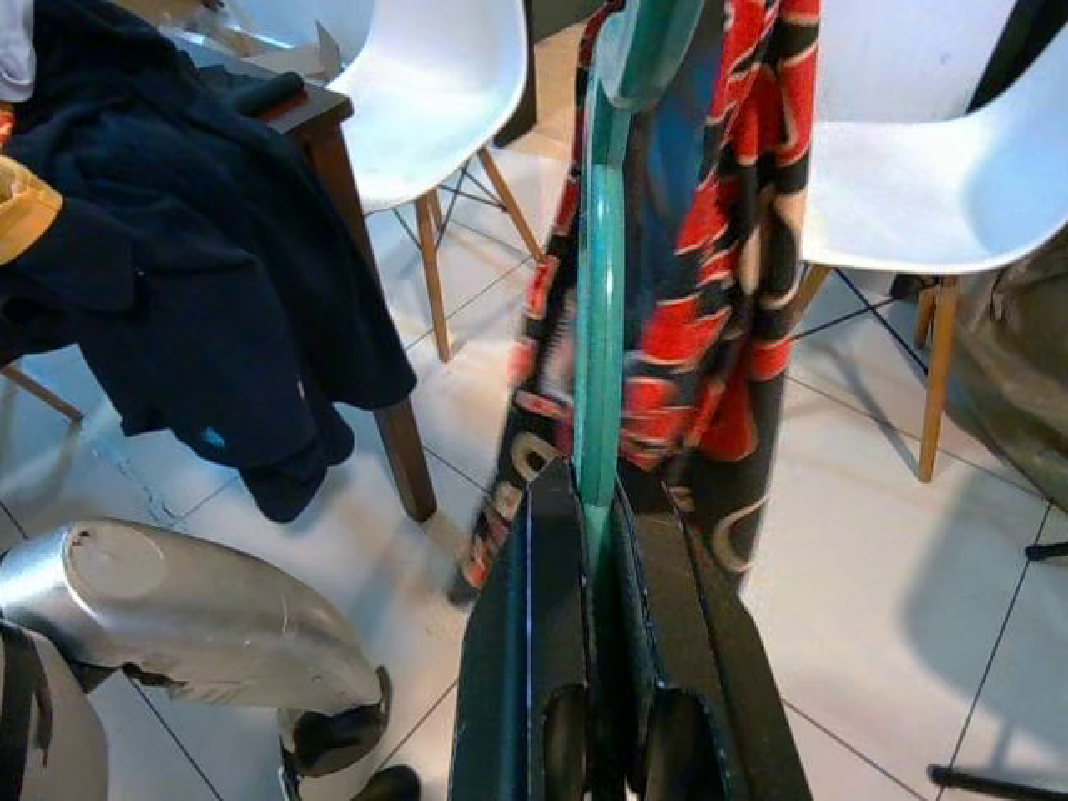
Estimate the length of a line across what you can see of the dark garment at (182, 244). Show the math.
Physical span ≈ 22.9 cm
Opposite edges: (86, 360), (275, 134)
Span in pixels = √((275 − 86)² + (360 − 134)²) = 295 px
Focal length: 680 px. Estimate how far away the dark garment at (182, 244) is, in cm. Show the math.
Depth = focal length × physical span ÷ span in pixels = 680 × 22.9 ÷ 295 = 52.8 cm
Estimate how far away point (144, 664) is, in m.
0.38
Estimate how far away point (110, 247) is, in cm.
44.2
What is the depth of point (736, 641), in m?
0.07
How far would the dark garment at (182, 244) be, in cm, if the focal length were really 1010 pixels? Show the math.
Depth = focal length × physical span ÷ span in pixels = 1010 × 22.9 ÷ 295 = 78.4 cm
